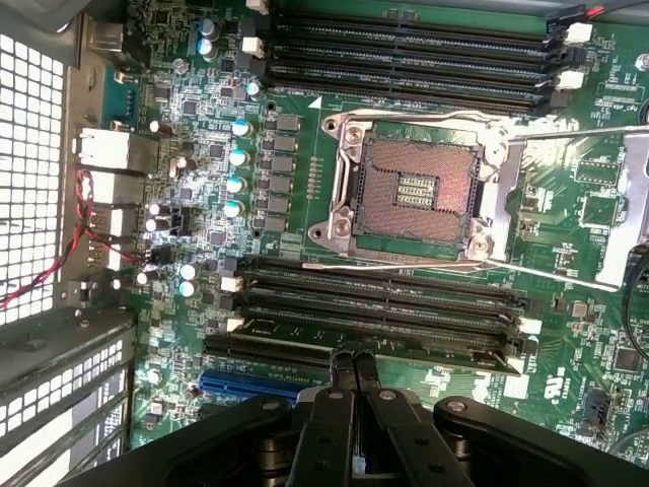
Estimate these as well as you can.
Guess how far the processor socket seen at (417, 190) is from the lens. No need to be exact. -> about 20 cm
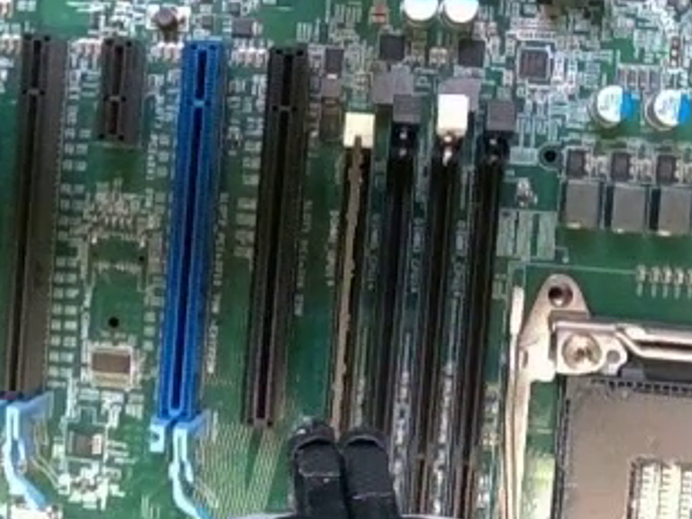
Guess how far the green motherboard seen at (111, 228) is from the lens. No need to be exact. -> about 22 cm
